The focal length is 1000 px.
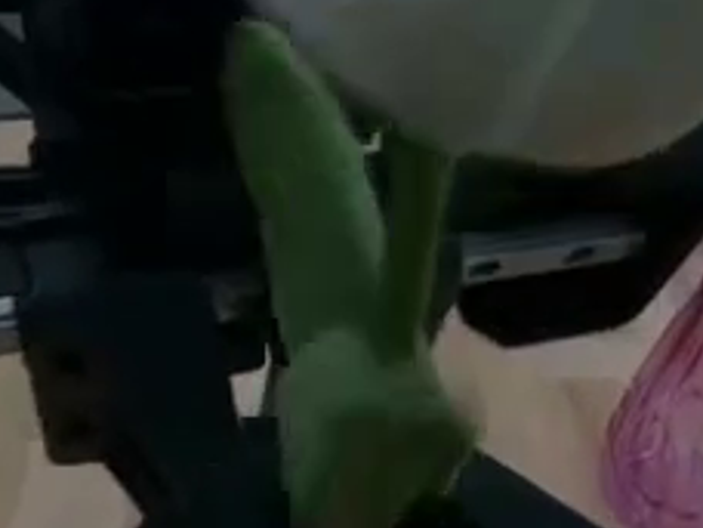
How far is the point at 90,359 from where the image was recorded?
148 mm

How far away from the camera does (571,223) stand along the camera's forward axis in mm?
192

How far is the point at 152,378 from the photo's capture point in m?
0.146

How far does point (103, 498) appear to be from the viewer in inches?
16.03

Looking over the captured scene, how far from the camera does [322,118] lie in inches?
3.77

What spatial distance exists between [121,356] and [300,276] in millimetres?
60

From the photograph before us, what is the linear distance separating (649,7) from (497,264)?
12.0 centimetres

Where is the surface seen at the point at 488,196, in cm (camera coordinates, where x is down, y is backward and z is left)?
(-1.2, -18.9, -2.5)

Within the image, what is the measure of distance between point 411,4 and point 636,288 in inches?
5.48

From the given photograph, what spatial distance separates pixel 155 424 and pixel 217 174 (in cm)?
4.3

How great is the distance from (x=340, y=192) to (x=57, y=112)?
0.080 meters

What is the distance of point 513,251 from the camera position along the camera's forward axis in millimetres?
189

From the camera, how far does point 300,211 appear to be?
0.317 feet

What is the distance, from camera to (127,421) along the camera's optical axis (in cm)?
14.4

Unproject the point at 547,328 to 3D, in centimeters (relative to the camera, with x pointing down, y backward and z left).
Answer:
(1.3, -20.7, -3.9)

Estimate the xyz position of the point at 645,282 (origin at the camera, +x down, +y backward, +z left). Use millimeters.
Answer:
(4, -202, -57)

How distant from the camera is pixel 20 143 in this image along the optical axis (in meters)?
0.661
